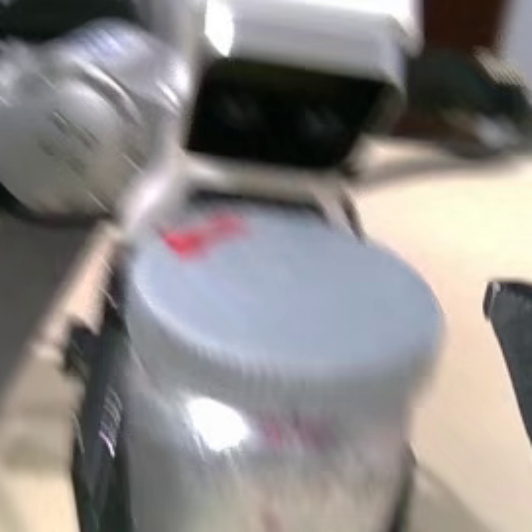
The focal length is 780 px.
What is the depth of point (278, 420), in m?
0.098
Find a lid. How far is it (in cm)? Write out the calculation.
Position in the image: (265, 310)
Endpoints: (128, 277), (435, 348)
Span in the image = √((435 − 128)² + (348 − 277)²) = 315 px
Physical span ≈ 4.4 cm
Distance = focal length × physical span / span in the image = 780 × 4.4 / 315 = 10.9 cm
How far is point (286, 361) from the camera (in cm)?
9.7
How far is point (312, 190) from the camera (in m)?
0.182
